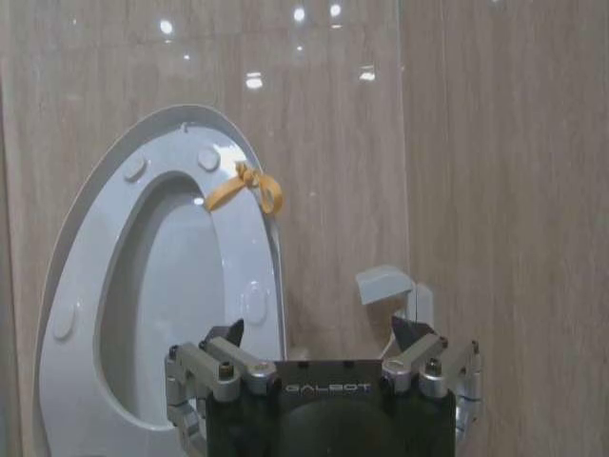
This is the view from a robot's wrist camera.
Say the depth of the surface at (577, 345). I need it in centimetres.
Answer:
32.7 cm.
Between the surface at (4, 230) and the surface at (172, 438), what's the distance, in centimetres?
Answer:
76.8 cm.
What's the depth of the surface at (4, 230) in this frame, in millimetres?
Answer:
815 mm.
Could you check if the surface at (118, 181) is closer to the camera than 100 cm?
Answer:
Yes.
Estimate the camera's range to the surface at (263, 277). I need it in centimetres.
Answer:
45.8 cm.
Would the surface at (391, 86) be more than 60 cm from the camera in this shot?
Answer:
Yes.
